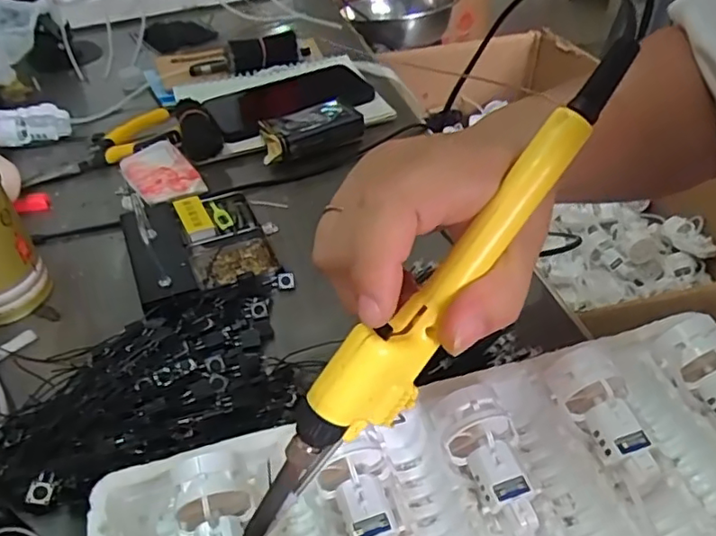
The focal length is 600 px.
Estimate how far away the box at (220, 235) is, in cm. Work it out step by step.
Edges: (191, 196), (220, 287)
True span ~ 7.4 cm
Span in the image = sqrt((220 - 191)**2 + (287 - 196)**2) = 96 px
Depth = focal length * true span / span in the image = 600 * 7.4 / 96 = 46.2 cm
